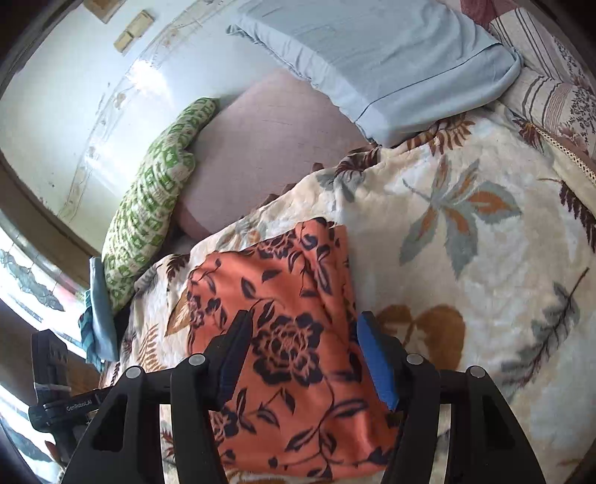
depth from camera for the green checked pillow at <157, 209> 17.3 inches
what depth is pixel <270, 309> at 8.6 inches
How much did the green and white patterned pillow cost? Can't tell from the photo
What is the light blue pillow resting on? A bed with patterned bedding
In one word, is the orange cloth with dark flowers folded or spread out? Folded
